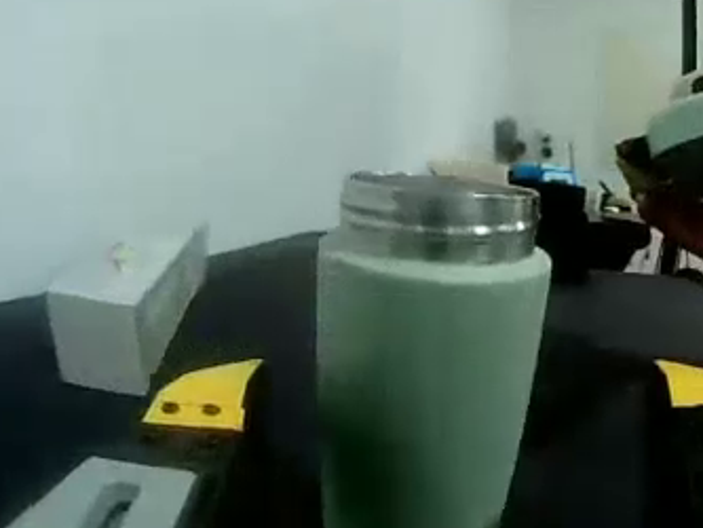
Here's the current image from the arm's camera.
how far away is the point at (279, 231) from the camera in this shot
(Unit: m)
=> 0.762
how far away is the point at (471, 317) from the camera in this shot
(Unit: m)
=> 0.086
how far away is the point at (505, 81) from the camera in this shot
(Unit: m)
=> 2.081
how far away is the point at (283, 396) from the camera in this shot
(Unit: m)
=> 0.294
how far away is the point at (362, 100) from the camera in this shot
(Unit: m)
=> 0.910
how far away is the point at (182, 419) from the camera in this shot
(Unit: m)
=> 0.092
